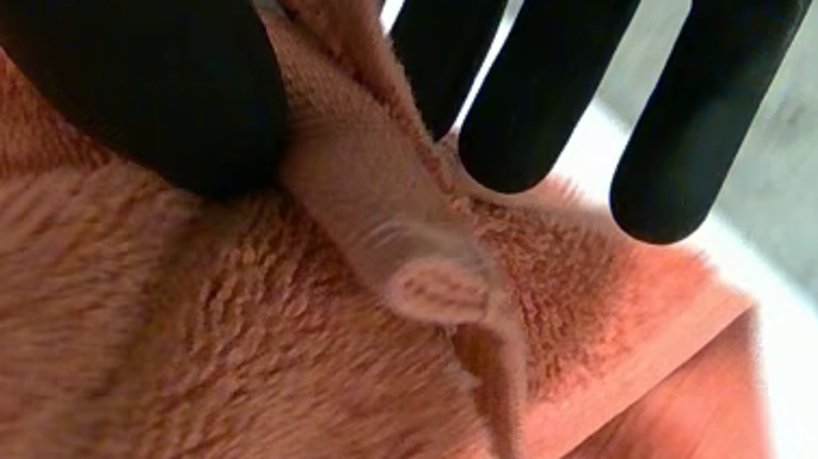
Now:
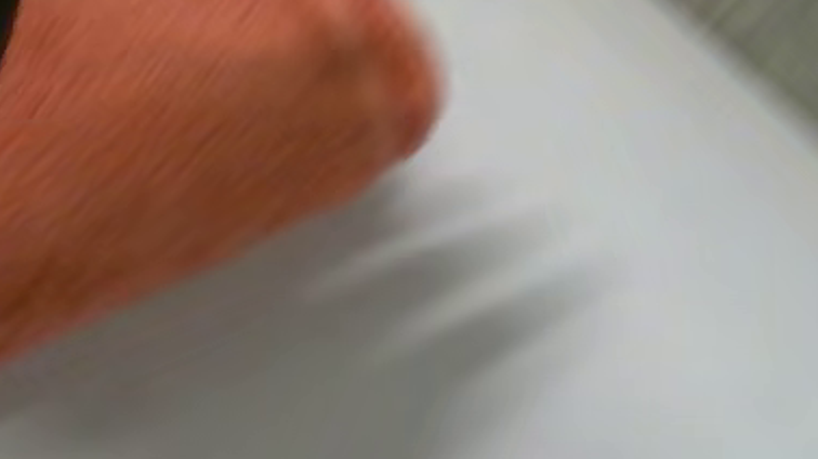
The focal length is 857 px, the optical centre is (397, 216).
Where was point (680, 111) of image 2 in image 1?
hidden
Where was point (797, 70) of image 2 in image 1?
hidden
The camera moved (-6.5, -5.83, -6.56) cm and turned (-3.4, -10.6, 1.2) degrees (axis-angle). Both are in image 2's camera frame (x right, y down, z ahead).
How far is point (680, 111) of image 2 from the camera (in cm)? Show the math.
In image 1: hidden, so can't triangulate
Depth ~ 47.0 cm
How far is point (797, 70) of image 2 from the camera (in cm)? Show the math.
In image 1: hidden, so can't triangulate
Depth ~ 59.6 cm
